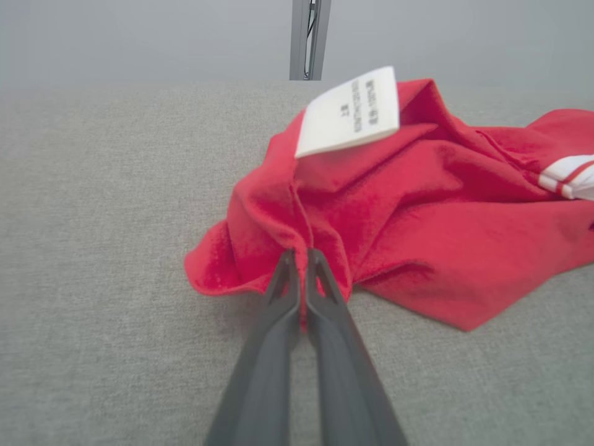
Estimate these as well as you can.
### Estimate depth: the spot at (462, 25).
60 centimetres

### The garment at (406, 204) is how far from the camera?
15 centimetres

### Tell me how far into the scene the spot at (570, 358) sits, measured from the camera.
13 centimetres

